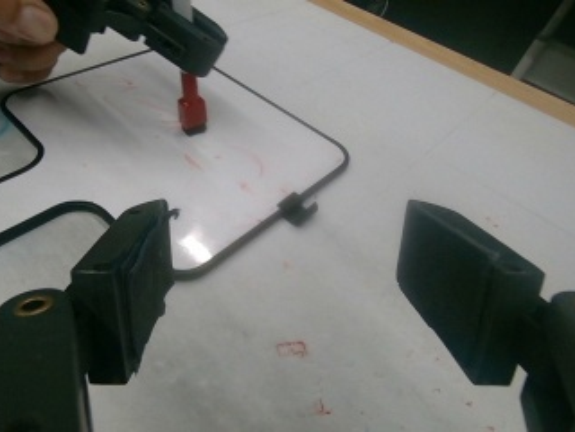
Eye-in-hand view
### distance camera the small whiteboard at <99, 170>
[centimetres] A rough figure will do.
~23 centimetres

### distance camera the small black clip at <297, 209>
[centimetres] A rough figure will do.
~24 centimetres

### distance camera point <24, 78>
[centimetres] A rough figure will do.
~23 centimetres

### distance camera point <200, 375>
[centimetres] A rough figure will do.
~16 centimetres

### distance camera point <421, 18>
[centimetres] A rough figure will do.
~163 centimetres

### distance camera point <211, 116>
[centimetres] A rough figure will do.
~28 centimetres

